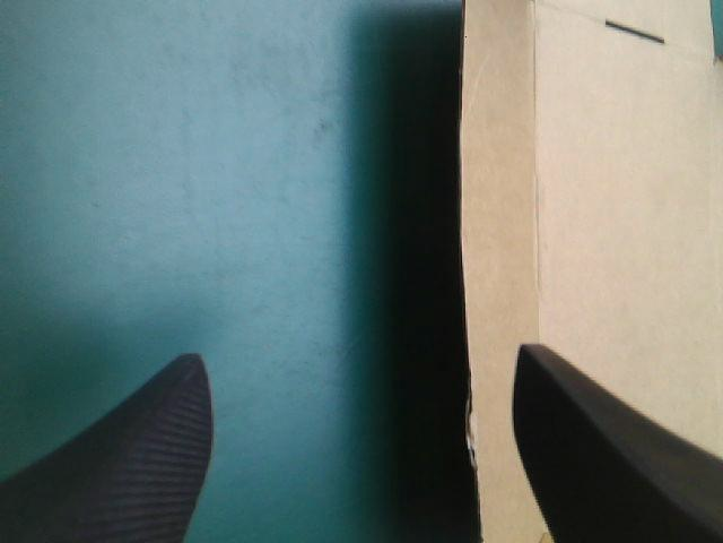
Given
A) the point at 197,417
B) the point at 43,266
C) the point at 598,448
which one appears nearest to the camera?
the point at 598,448

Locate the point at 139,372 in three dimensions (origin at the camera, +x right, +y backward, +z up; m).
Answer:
(-0.076, -0.197, -0.045)

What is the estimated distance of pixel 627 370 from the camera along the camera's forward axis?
32.8cm

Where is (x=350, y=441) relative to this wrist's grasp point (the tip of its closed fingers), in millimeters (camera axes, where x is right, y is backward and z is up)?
(-4, -122, -54)

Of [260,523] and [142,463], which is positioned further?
[260,523]

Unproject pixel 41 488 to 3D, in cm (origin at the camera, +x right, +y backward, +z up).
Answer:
(-4.0, -7.1, -3.1)

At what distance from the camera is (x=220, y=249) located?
0.21 m

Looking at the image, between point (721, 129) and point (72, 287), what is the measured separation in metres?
0.42

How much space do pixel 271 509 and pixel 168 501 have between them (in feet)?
0.46

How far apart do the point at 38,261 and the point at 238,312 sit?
0.234 feet

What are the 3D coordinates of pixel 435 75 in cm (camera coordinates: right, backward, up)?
(3.8, -27.4, 8.2)

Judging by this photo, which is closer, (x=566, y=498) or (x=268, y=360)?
(x=566, y=498)

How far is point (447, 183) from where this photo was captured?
0.27 m

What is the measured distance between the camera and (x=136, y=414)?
0.09 meters

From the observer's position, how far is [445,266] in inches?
10.64

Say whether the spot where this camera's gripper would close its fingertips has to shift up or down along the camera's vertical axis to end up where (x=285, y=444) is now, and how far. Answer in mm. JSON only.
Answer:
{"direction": "down", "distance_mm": 50}

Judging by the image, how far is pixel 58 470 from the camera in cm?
7.6

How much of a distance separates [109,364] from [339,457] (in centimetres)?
10.3

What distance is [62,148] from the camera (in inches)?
7.38

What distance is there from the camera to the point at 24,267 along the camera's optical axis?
0.594ft

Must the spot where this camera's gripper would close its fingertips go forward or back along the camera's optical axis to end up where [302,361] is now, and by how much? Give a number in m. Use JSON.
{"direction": "forward", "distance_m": 0.114}

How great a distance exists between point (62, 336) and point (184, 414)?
4.13 inches

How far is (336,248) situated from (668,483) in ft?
0.60

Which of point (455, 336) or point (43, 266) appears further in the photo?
point (455, 336)

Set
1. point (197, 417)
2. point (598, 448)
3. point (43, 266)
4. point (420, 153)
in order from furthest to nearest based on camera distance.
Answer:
point (420, 153)
point (43, 266)
point (197, 417)
point (598, 448)

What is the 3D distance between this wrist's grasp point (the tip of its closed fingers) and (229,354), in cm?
11.1

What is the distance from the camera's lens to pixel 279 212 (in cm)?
23.1
